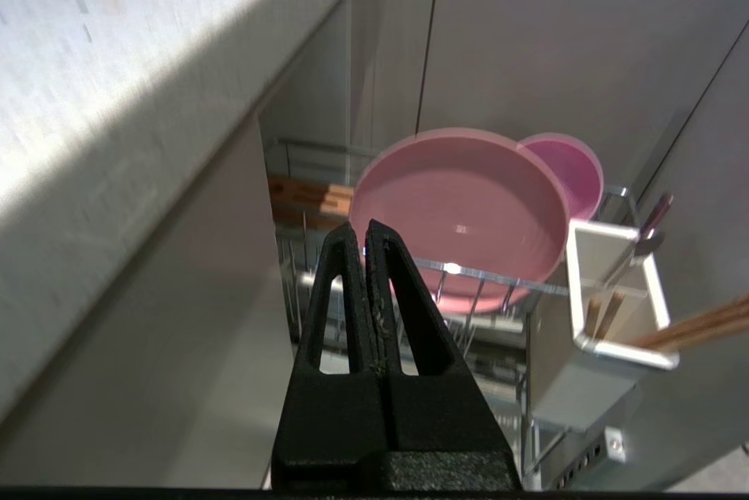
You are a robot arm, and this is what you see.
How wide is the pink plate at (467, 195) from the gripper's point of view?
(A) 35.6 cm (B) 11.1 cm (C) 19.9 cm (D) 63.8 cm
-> C
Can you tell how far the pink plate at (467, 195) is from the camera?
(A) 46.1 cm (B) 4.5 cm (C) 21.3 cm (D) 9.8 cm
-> A
